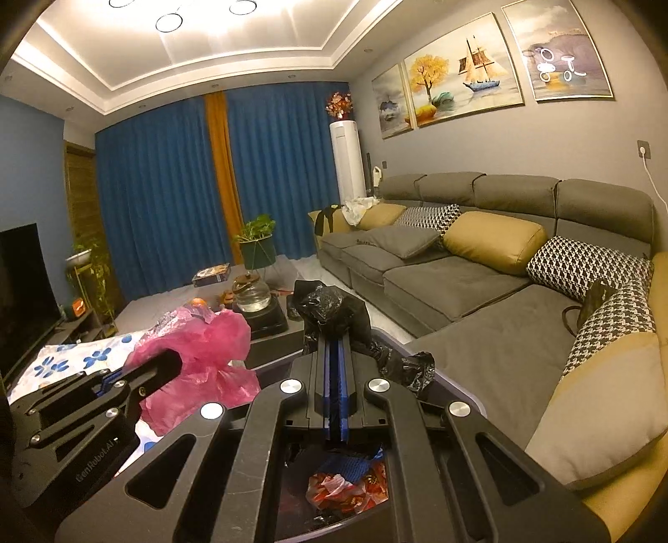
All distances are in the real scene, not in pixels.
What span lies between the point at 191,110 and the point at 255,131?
3.130ft

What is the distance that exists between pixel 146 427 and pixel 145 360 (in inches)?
10.70

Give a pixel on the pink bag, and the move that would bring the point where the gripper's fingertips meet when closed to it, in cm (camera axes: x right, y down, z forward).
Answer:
(200, 355), offset (-8.5, 1.6, 1.5)

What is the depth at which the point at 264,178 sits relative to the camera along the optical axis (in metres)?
3.095

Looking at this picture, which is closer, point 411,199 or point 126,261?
point 411,199

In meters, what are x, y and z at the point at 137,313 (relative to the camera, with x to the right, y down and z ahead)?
(-2.269, 0.466, 2.367)

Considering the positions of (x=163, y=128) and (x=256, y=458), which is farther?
(x=163, y=128)

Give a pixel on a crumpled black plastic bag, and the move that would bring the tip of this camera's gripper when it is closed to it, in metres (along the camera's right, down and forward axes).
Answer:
(329,307), offset (-0.002, -0.021, -0.012)

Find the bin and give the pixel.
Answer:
(464,396)

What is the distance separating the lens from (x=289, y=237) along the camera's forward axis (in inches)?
134.28

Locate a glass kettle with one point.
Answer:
(250, 292)

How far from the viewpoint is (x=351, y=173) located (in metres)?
3.065

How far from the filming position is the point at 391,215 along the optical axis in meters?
2.213

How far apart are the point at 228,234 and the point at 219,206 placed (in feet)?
1.249

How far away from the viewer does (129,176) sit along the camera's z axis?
2412 millimetres

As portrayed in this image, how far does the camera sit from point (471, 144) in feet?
5.408

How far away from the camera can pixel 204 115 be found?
2.572 meters

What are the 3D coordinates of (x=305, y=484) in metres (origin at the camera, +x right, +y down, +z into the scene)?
(-0.043, 0.341, 0.315)

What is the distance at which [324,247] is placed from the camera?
2557 millimetres

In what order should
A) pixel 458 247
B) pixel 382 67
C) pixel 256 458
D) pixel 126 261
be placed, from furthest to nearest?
pixel 126 261, pixel 382 67, pixel 458 247, pixel 256 458

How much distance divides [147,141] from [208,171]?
1.029 metres

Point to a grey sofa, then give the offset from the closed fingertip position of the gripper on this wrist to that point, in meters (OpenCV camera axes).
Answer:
(479,301), offset (0.635, 0.083, 0.849)
